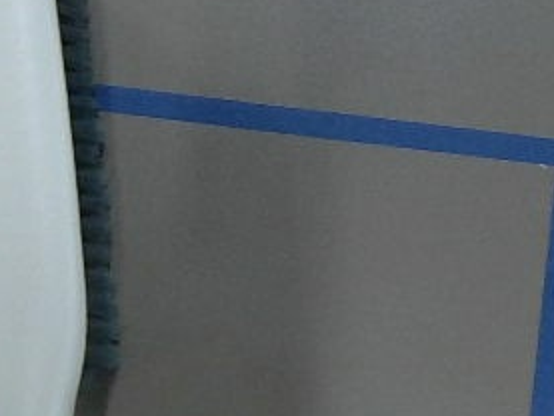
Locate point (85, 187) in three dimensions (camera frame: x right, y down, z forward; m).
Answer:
(-0.070, -0.008, 0.350)

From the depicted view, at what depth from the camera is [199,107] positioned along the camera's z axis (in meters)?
0.350

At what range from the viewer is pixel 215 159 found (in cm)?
34.8

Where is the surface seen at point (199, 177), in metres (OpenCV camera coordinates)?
(-0.029, -0.011, 0.348)

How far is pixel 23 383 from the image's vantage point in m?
0.292

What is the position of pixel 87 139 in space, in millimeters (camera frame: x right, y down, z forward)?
(-70, -25, 351)

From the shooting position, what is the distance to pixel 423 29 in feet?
1.130

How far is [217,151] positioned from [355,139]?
52 millimetres

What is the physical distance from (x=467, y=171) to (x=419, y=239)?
31 millimetres

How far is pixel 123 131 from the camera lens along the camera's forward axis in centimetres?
35.2

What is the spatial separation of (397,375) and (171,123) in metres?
0.125

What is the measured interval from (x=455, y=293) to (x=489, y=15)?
105 mm

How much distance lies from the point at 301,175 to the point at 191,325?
6.8 centimetres

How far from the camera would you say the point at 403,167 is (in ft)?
1.120

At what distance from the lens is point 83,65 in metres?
0.354

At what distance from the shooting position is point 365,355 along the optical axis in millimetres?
337

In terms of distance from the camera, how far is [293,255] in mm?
342

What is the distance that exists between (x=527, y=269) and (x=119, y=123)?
161 mm
